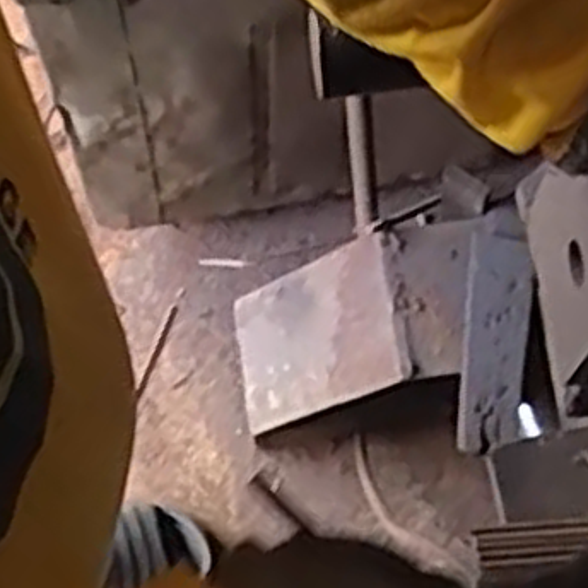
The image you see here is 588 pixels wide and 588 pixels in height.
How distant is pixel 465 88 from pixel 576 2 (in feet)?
0.154

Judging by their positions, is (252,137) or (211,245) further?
(211,245)

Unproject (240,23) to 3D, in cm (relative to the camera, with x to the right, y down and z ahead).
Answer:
(-4.7, -23.9, 103.1)

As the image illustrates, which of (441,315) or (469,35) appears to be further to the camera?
(441,315)

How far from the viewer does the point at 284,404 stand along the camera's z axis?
1213 millimetres

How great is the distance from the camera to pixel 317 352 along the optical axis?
3.929ft

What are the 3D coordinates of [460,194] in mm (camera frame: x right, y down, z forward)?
(163, -98, 1153)

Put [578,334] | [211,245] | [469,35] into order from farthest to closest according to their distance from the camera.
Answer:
[211,245], [578,334], [469,35]

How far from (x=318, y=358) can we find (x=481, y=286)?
0.617 ft

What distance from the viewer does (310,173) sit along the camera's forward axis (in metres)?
1.358

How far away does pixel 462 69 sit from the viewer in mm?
355

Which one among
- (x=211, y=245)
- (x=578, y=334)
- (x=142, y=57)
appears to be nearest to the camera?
(x=578, y=334)

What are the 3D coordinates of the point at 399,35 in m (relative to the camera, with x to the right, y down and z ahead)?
(0.033, -0.081, 0.367)

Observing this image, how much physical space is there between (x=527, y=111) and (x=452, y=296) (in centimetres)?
78.2

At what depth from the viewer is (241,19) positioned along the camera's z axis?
102.7 centimetres

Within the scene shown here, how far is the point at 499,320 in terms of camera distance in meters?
1.093

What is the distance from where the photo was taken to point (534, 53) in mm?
338

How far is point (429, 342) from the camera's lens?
43.96 inches

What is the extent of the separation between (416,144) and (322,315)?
10.28 inches

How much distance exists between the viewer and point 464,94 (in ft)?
1.205

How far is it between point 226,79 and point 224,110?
0.049 meters

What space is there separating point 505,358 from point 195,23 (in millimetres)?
410
